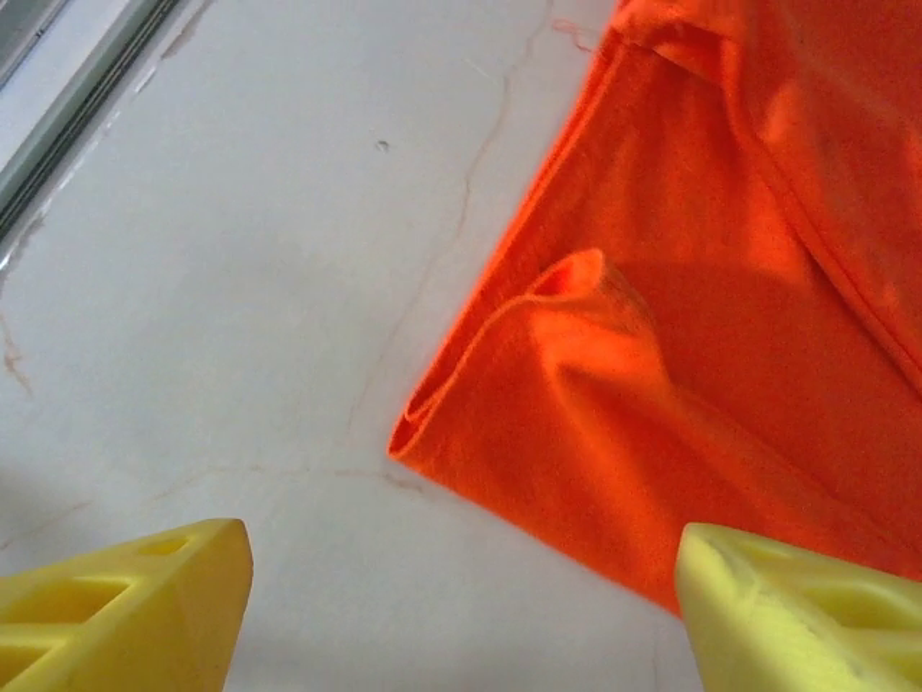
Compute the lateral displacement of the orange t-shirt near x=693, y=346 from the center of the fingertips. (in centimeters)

8.0 centimeters to the right

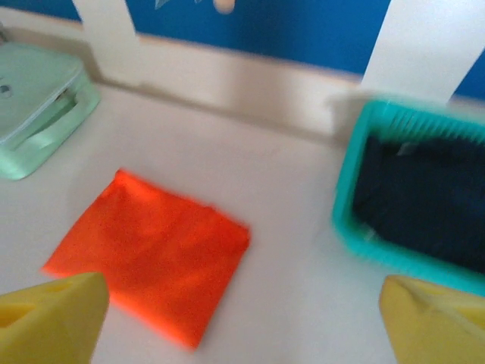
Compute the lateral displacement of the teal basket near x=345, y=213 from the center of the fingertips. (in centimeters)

12.9 centimeters to the right

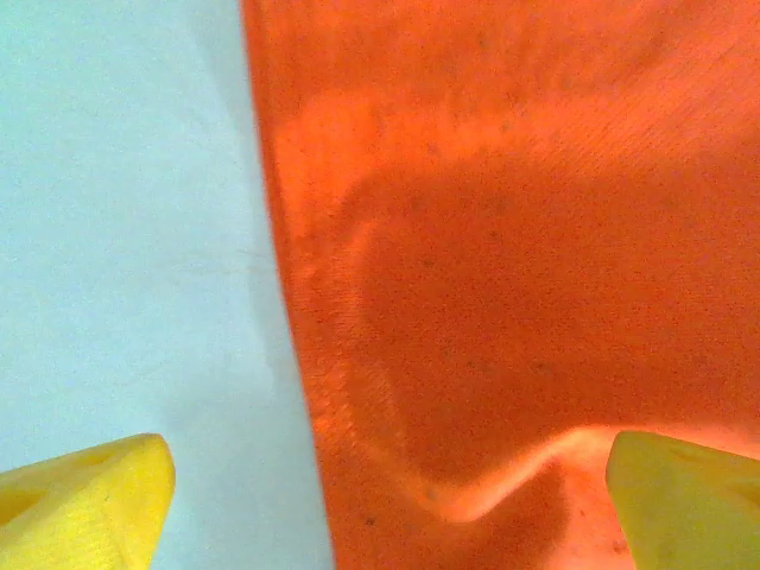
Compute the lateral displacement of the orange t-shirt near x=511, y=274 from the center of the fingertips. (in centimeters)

3.5 centimeters to the right

